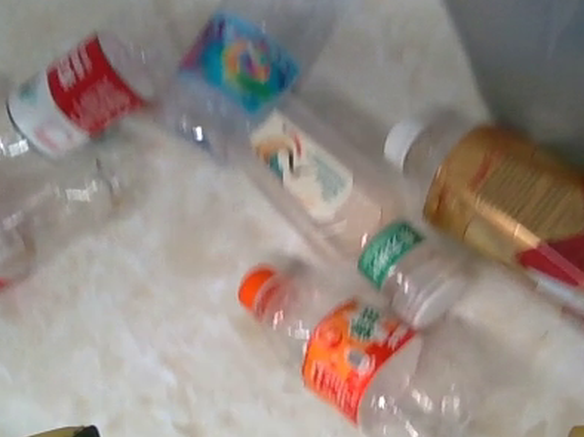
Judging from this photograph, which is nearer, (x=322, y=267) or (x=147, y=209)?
(x=322, y=267)

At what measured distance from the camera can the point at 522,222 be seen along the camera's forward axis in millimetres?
269

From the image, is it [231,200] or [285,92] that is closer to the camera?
[285,92]

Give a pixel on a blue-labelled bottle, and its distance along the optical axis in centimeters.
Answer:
(254, 45), 37.7 centimeters

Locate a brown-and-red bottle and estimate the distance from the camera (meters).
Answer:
(553, 221), 0.262 meters

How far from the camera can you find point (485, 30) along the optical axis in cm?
23.6

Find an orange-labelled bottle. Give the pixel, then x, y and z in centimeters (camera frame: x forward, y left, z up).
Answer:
[368,356], at (28.7, -3.8, -6.9)

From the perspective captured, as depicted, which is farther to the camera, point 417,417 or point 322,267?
point 322,267

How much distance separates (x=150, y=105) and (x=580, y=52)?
1.185 ft

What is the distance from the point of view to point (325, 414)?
34.5 centimetres

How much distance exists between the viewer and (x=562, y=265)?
0.838 ft

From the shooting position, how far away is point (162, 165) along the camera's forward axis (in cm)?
46.0

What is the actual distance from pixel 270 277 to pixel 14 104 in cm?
25.2

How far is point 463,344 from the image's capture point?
324mm

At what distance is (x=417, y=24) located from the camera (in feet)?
1.323

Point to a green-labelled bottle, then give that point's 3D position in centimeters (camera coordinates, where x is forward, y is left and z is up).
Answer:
(344, 206), at (31.9, -2.9, 0.6)

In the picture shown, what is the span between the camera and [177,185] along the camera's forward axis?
447mm

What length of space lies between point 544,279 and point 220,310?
0.216m

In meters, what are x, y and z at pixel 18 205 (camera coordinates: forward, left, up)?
(0.444, 0.202, 0.010)

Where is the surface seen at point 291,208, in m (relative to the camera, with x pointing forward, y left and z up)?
(0.344, 0.000, 0.006)

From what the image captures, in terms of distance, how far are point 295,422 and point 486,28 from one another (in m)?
0.245
